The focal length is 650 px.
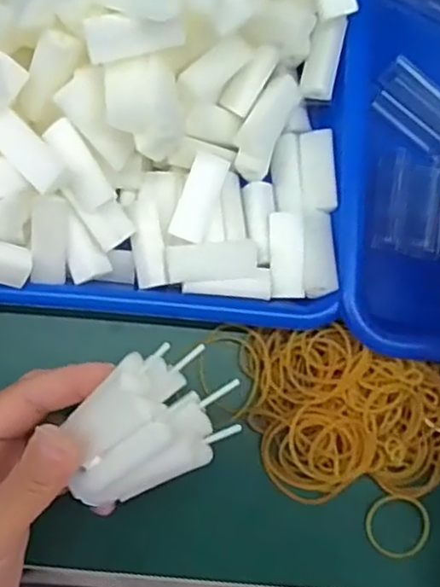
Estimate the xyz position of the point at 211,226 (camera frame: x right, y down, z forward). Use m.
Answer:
(-0.005, -0.036, 0.342)

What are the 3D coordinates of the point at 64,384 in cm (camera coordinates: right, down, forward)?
(-6.7, 3.9, 27.8)

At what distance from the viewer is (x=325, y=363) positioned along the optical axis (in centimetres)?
35.2

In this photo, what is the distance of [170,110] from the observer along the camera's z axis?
298 mm

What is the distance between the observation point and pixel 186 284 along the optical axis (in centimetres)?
33.7

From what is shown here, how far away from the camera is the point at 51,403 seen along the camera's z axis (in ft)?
0.91

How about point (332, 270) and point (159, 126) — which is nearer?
point (159, 126)

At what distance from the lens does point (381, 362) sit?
0.35 m

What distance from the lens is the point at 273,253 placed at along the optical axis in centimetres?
34.9

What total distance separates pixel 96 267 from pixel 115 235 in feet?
0.07

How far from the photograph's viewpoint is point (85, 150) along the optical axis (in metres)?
0.31

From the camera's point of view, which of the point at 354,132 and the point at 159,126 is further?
the point at 354,132

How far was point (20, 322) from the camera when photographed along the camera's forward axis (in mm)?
360

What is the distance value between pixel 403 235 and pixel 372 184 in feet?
0.11

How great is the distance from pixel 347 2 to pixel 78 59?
5.57 inches

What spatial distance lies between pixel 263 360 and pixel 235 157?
0.360 feet

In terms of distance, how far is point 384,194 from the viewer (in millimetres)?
377

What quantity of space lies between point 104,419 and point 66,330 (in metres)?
0.12

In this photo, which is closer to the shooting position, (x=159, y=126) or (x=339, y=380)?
(x=159, y=126)

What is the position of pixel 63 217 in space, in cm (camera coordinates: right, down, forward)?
(-8.0, -3.9, 32.6)

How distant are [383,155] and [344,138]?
0.04m
